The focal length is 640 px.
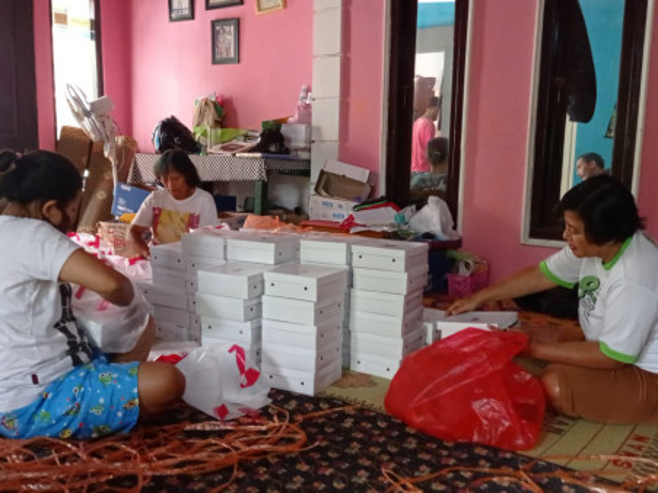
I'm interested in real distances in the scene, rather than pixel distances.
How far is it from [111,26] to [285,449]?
536 cm

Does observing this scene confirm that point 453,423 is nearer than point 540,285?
Yes

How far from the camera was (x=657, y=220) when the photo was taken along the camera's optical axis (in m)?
3.59

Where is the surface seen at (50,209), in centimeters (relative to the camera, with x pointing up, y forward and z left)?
(11, 185, 80)

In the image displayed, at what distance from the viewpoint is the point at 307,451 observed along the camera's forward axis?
190 cm

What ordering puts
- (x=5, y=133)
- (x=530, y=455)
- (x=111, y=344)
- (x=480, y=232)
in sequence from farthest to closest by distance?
(x=5, y=133) > (x=480, y=232) > (x=111, y=344) > (x=530, y=455)

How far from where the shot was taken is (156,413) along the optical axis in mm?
2038

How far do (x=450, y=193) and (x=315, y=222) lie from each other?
976mm

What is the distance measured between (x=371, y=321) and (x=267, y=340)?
0.42 m

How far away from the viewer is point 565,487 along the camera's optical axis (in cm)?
170

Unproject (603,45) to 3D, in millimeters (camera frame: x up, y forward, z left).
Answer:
(1161, 3702, -1588)

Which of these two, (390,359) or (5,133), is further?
(5,133)

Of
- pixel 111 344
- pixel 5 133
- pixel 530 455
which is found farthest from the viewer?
pixel 5 133

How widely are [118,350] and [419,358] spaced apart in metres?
1.06

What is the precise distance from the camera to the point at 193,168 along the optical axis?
11.3ft

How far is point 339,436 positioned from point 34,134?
14.3 ft

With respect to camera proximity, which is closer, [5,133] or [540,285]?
[540,285]

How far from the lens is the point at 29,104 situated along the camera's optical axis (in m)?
5.23

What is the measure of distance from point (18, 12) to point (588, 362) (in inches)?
196

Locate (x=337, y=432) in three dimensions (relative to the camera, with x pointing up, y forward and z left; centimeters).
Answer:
(-59, 203, -3)

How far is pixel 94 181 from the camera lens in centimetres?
522

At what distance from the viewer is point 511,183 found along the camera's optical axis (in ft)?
13.3

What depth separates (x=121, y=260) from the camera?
337 cm
